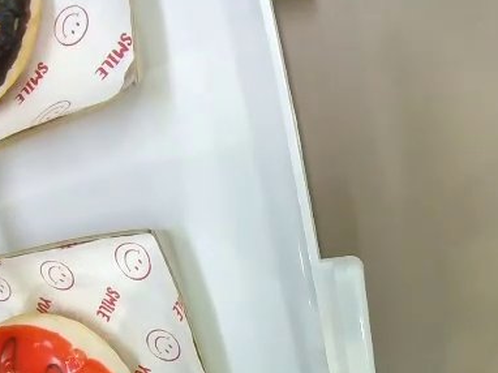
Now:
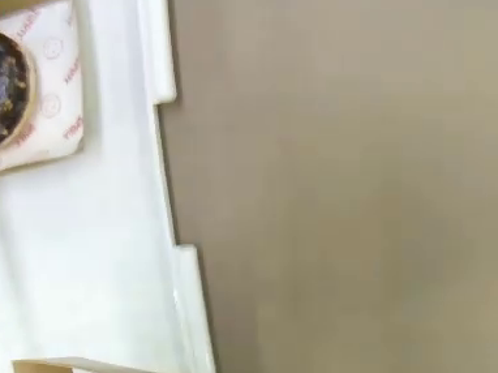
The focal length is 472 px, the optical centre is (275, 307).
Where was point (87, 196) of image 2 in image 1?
[150, 174]
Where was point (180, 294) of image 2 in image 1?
[337, 341]
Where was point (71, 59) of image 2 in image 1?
out of view
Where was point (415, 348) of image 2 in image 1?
out of view
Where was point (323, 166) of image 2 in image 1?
out of view
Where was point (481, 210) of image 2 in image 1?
out of view
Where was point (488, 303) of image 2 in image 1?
out of view
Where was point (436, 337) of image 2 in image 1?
out of view
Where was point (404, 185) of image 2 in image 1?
out of view
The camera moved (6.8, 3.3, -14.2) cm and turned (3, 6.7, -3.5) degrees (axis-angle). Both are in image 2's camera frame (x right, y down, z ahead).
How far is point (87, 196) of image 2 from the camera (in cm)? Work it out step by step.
Same point in image 1: (150, 174)
Lens distortion: too large to triangulate
Depth ≈ 31.7 cm
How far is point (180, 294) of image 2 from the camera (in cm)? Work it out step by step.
Same point in image 1: (337, 341)
Lens distortion: small
With the camera's turn undone = (337, 341) rotated by (-3, -6.7, 3.5) degrees = (279, 368)
Disparity in x = 279 − 180 = 99 px
Pixels from centre = 279 − 275 = 4 px
Depth = (focal length × move right − pixels from centre × move ahead) ÷ disparity = (472 × 6.8 − 4 × (-14.2)) ÷ 99 = (3209.6 − (-56.8)) ÷ 99 = 3266.4 ÷ 99 = 33.0 cm
